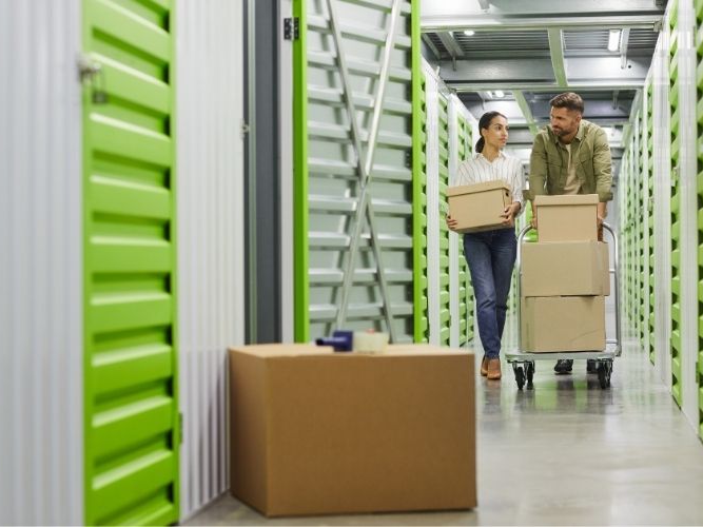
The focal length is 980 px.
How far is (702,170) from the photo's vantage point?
3.70 meters

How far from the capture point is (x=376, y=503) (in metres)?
2.77

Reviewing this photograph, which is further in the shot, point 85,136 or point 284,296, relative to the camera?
point 284,296

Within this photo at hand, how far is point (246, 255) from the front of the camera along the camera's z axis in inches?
135

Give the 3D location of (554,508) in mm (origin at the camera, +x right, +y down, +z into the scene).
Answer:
(588, 708, 2831)

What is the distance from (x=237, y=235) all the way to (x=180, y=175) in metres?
0.46

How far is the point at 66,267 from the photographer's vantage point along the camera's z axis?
7.01 ft

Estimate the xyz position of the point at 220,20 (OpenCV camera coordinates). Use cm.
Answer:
(-40, -74, 300)

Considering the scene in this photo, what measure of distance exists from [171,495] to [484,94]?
32.4 ft

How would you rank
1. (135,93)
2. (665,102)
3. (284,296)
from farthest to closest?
(665,102)
(284,296)
(135,93)

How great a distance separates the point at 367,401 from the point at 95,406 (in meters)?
0.80

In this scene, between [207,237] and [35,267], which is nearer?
[35,267]

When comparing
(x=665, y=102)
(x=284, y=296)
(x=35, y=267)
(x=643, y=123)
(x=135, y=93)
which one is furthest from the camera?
(x=643, y=123)

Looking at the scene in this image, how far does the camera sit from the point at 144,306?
8.18 ft

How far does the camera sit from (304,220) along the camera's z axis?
3585 millimetres

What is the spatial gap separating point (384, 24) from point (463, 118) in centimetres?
552

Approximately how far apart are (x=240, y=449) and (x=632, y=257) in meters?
7.56

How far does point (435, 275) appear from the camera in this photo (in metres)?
7.87

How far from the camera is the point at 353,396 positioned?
2755 mm

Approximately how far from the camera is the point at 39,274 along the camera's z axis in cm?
205

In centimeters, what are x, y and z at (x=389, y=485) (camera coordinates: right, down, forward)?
(11, 63, 277)

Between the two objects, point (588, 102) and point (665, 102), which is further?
point (588, 102)

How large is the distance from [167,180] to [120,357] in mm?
530
